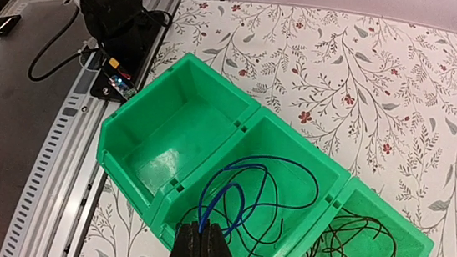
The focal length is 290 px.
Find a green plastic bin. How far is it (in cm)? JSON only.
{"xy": [172, 126], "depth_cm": 39.1}
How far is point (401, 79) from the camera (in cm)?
37.2
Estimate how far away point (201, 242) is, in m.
0.081
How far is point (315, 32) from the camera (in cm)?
45.1
